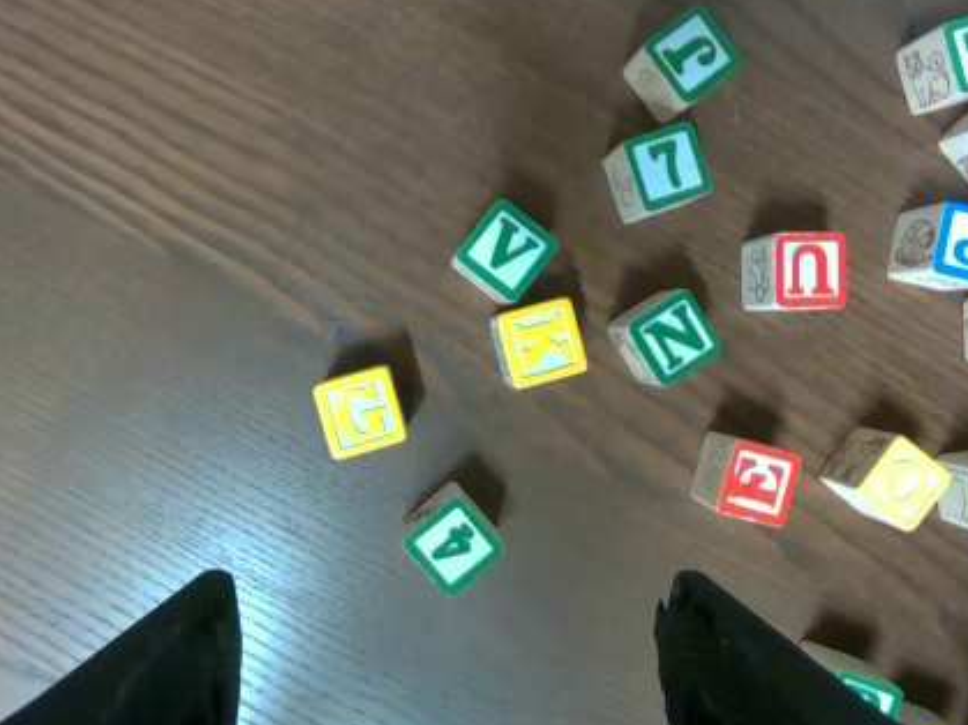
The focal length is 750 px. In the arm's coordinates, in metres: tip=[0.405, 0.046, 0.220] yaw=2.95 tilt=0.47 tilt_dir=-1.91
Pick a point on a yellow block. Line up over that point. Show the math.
Yellow block: at (359, 407)
Spot straight below the gripper: (401, 439)
Offset right in the picture ~ -0.016 m
Offset up in the picture ~ 0.012 m
Picture right, in the arm's axes = (cos(yaw), sin(yaw)) = (cos(2.95), sin(2.95)) = (-0.982, 0.190)
Picture up, in the arm's axes = (-sin(yaw), cos(yaw)) = (-0.190, -0.982)
Move = offset right * picture right + offset up * picture up = -0.016 * (-0.982, 0.190) + 0.012 * (-0.190, -0.982) = (0.013, -0.015) m
Target = tip + move = (0.405, 0.046) + (0.013, -0.015) = (0.418, 0.031) m
Length of the move = sqrt(0.013**2 + (-0.015)**2) = 0.01985 m
Lined up before moving (within 0.02 m)? 0.01985 < 0.02, so yes
